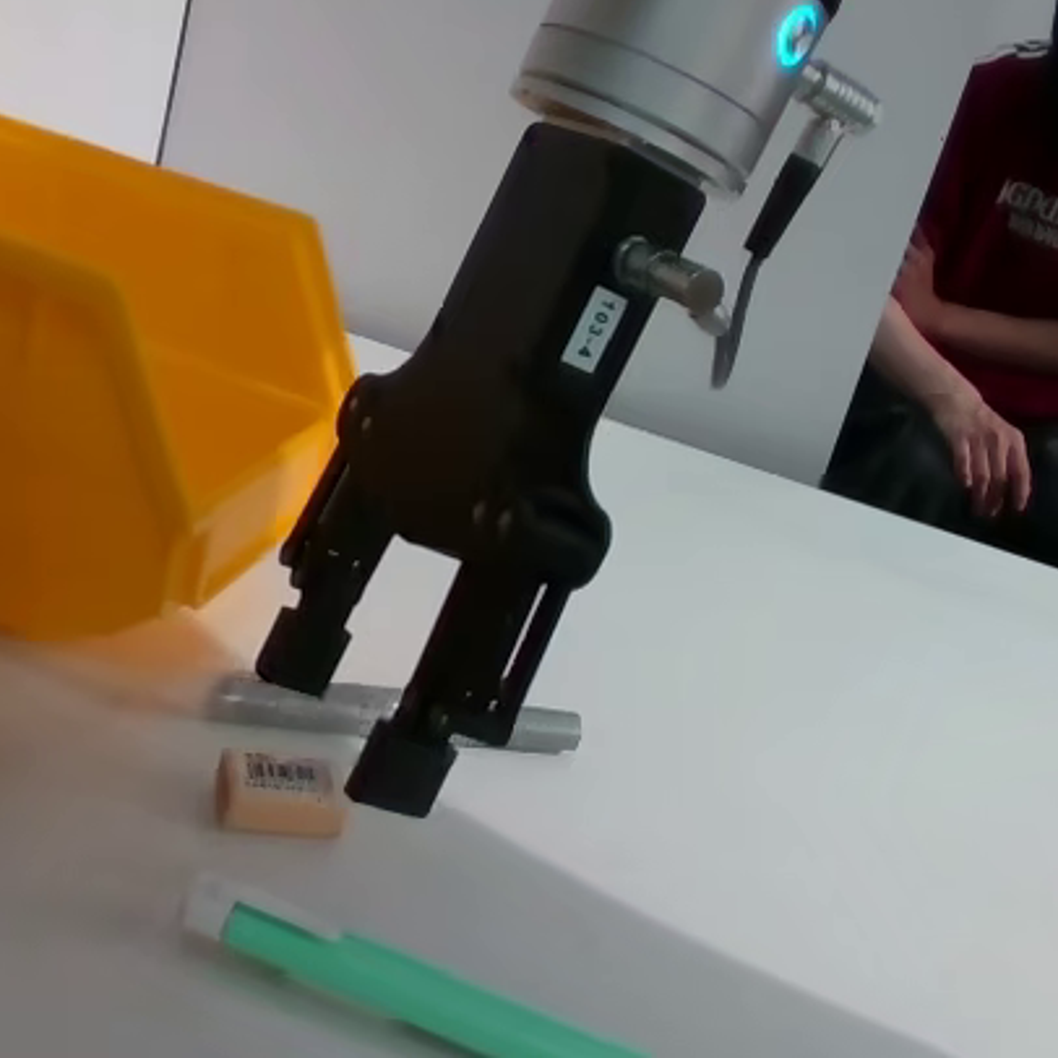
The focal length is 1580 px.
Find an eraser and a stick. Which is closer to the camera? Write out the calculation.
Eraser: pixel (282, 788), depth ≈ 41.1 cm
Stick: pixel (392, 986), depth ≈ 35.1 cm
Comparison: 35.1 < 41.1
Answer: stick
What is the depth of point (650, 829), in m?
0.463
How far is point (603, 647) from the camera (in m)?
0.571
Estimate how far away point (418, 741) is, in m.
0.360
